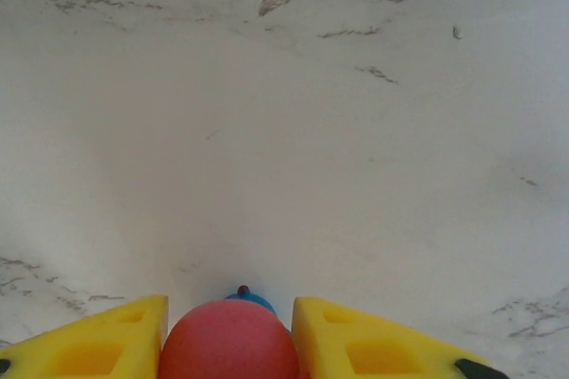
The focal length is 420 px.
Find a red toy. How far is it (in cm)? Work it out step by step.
Pixel: (229, 355)
Opposite edges: (162, 354), (296, 354)
Size in pixels = 296 - 162 = 134 px
True size ≈ 2.7 cm
Distance from the camera = focal length × true size / size in pixels = 420 × 2.7 / 134 = 8.5 cm
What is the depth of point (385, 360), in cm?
7.2
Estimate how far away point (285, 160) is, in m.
0.114
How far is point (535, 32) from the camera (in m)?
0.112
